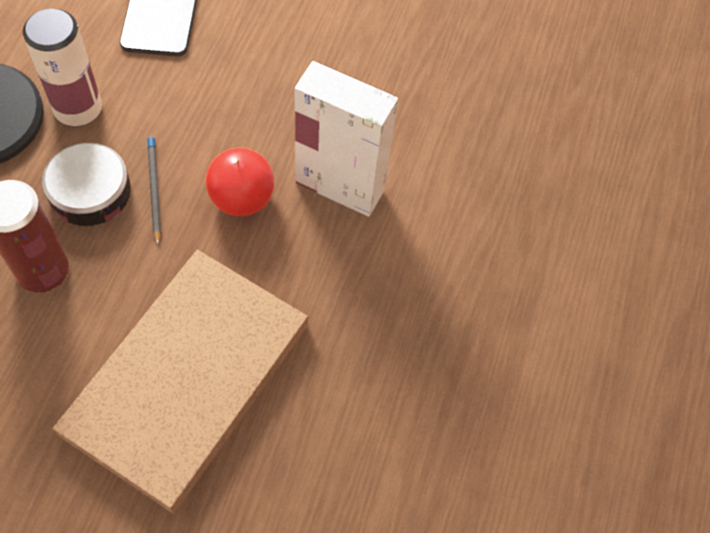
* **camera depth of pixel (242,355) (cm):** 88.6
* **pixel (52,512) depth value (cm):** 83.6
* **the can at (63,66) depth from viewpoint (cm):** 92.7
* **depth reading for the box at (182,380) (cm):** 87.2
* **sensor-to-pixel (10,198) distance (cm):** 82.4
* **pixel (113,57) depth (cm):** 106.5
